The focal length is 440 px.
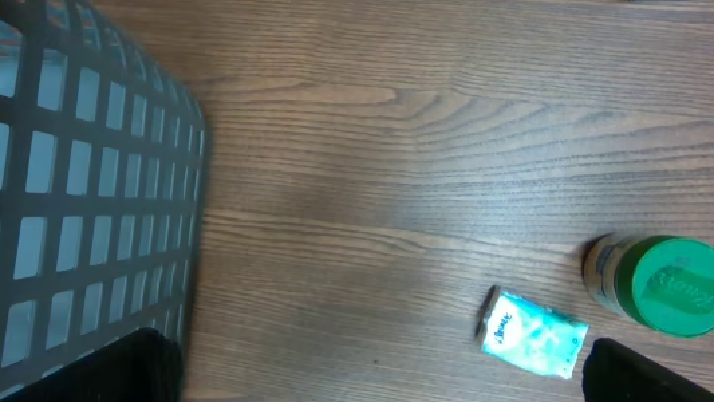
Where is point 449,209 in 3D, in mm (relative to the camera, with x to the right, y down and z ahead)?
(80, 8, 375)

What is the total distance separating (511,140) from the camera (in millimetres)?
370

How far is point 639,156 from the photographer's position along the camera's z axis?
0.36 m

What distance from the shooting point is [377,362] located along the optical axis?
37.9 cm

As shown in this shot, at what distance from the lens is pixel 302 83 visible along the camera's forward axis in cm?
39.6

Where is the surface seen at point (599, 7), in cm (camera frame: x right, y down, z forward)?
(21.0, -16.8, 36.4)

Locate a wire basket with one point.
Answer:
(70, 188)

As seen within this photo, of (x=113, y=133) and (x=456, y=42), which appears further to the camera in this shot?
(x=456, y=42)

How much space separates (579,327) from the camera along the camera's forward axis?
1.082 feet

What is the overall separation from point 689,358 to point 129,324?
428 mm

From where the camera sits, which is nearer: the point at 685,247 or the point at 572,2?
the point at 685,247

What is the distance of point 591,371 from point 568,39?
354 mm

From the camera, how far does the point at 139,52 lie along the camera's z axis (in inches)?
10.80

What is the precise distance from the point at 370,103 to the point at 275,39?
0.350 feet

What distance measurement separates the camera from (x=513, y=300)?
340 mm

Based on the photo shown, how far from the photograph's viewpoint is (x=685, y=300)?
271 mm

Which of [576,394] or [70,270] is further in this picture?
[576,394]

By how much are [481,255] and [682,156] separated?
0.619ft
